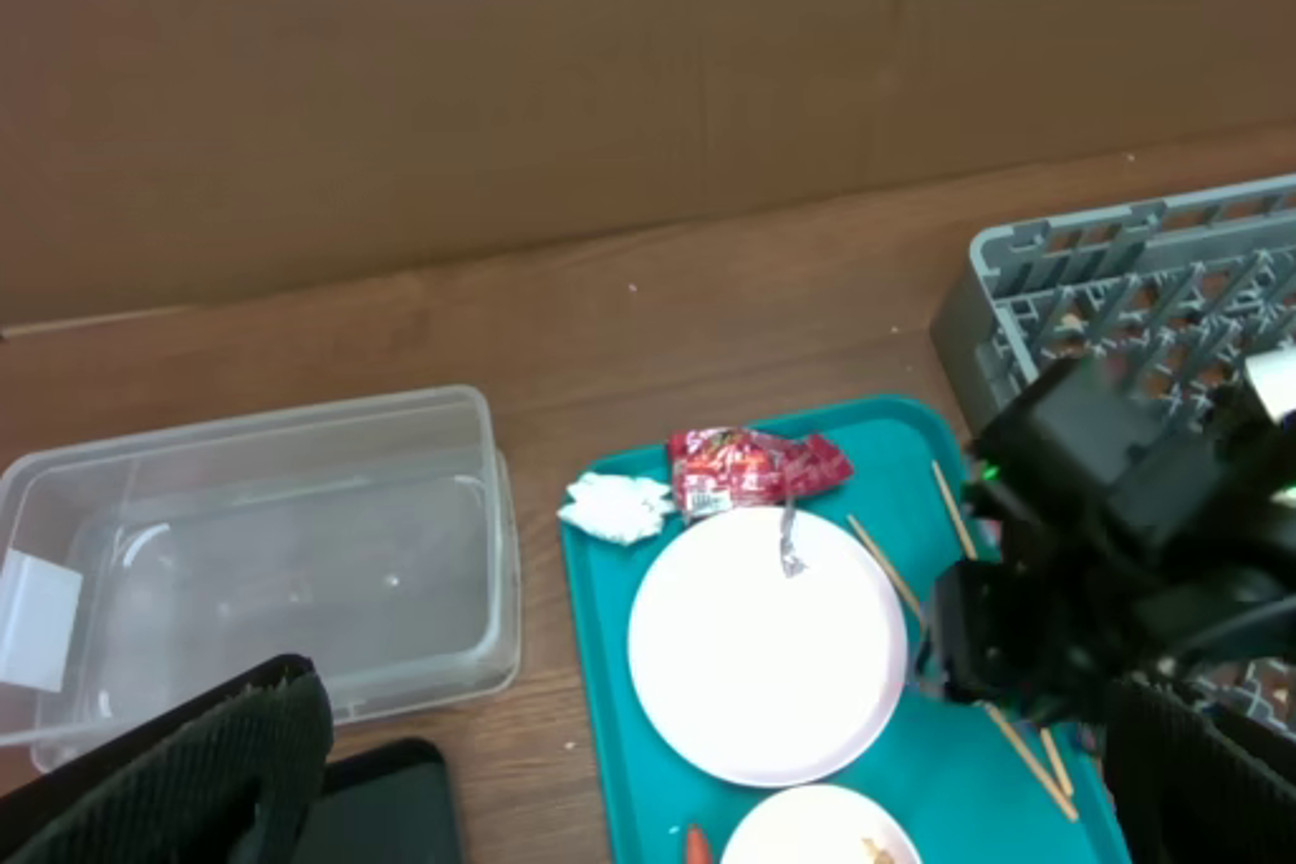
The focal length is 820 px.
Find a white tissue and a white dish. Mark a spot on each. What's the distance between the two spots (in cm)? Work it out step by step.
White tissue: pixel (620, 509), depth ≈ 57.8 cm
White dish: pixel (822, 824), depth ≈ 49.2 cm
Difference in the image plane ≈ 22.4 cm
Depth difference = 57.8 − 49.2 = 8.6 cm
Distance = √(difference in the image plane² + depth difference²) = √(22.4² + 8.6²) = 24.0 cm
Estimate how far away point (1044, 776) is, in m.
0.52
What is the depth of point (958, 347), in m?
0.65
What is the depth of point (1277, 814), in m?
0.07
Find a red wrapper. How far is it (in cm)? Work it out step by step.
Pixel: (744, 468)
Edges: (673, 477), (840, 450)
Span in the image = √((840 − 673)² + (477 − 450)²) = 169 px
Real span ≈ 12.4 cm
Distance from the camera = focal length × real span ÷ span in the image = 820 × 12.4 ÷ 169 = 60.2 cm
